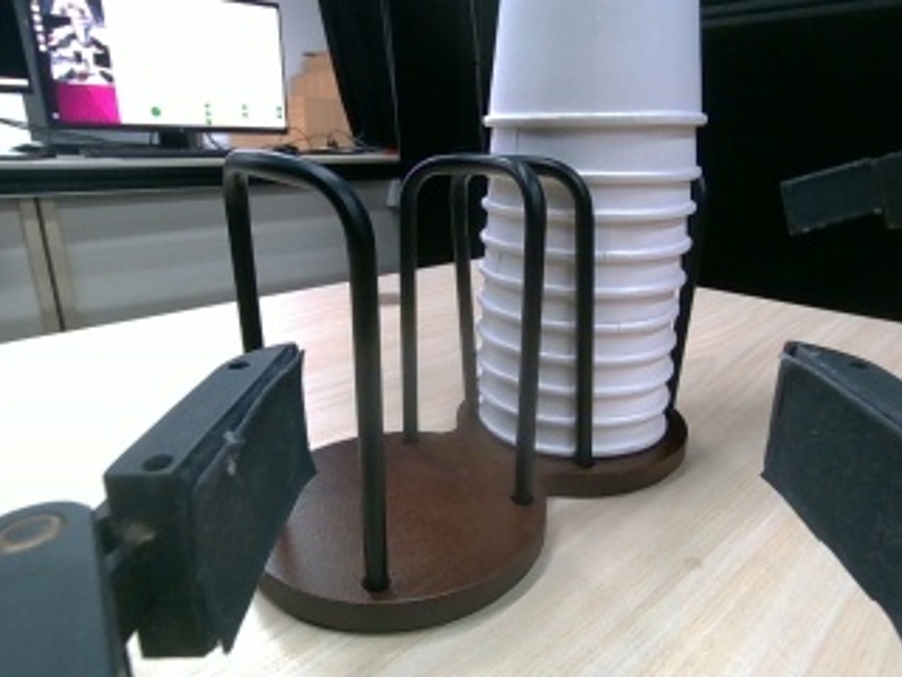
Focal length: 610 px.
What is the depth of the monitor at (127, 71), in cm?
147.4
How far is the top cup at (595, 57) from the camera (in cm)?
21.9
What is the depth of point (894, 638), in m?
0.17
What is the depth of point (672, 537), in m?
0.22
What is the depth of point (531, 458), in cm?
21.3
